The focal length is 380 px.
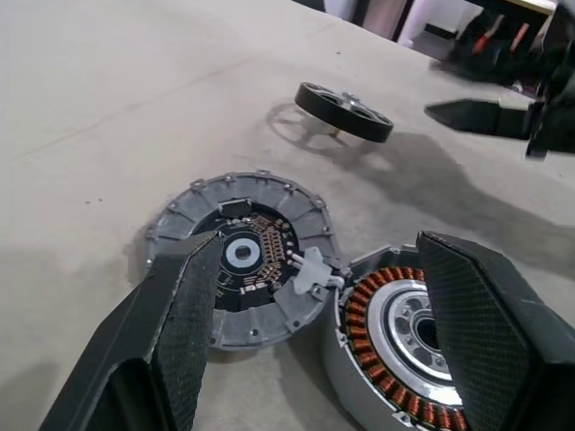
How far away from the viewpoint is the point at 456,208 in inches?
11.02

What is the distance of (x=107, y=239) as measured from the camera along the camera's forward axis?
0.185 m

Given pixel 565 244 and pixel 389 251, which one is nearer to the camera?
pixel 389 251

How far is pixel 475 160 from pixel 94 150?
30.8 cm

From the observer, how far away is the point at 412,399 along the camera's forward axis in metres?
0.140

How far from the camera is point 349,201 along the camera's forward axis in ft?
0.838

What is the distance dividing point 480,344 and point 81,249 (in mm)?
169

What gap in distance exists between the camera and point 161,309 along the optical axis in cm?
6.7

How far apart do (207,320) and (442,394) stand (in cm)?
10.0

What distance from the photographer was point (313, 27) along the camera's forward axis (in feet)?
1.745

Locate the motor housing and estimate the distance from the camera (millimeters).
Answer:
(402, 350), 151 millimeters

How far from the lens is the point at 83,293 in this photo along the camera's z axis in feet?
0.529

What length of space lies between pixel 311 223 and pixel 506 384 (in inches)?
4.78

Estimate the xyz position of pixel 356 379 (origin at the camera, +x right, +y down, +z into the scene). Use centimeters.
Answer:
(2.4, 5.8, 13.7)

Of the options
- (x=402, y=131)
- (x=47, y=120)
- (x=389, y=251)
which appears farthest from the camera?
(x=402, y=131)

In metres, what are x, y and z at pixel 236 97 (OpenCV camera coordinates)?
(-0.044, -0.101, 0.325)

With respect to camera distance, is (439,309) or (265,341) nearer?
(439,309)

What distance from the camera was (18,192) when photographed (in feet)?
0.633
